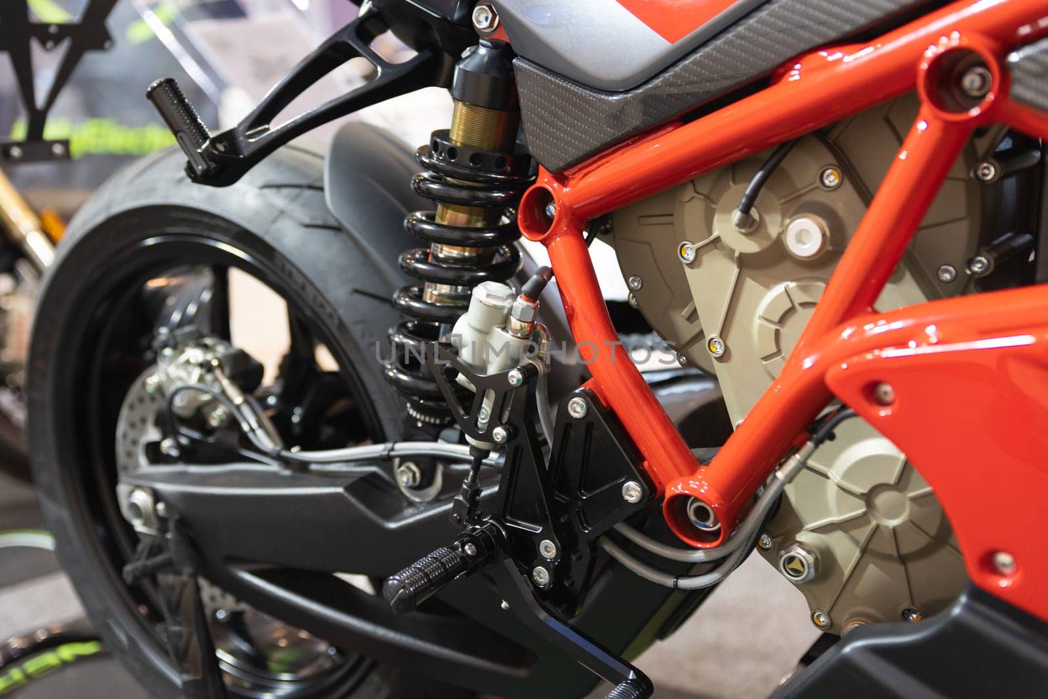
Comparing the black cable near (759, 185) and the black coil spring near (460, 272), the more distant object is the black coil spring.
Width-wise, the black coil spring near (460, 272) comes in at 9.2 cm.
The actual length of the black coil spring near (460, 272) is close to 22.0 cm.
